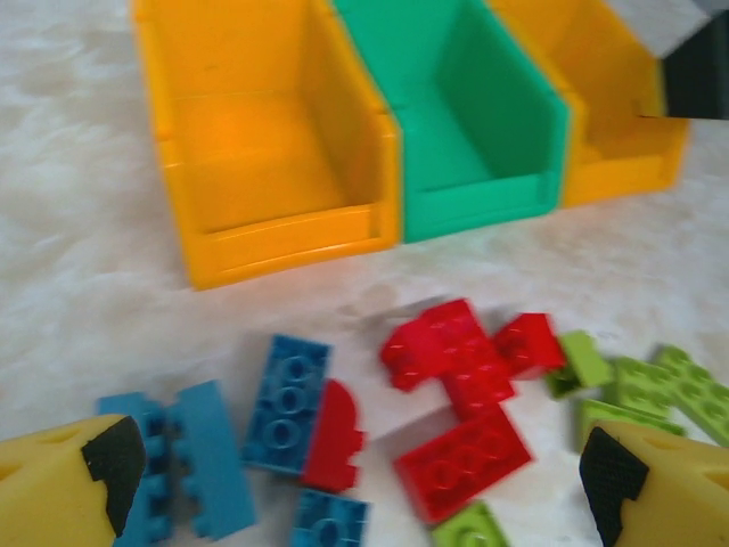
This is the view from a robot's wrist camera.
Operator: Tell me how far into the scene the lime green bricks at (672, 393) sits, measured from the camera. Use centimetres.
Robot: 27.8 centimetres
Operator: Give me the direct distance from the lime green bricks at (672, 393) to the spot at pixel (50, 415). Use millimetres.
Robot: 351 millimetres
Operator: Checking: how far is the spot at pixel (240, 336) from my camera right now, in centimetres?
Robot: 24.9 centimetres
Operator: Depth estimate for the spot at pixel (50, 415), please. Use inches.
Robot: 8.3 inches
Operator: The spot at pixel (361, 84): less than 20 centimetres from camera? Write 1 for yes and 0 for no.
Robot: 0
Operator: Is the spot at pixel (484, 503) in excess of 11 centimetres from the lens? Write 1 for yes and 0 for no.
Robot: 1
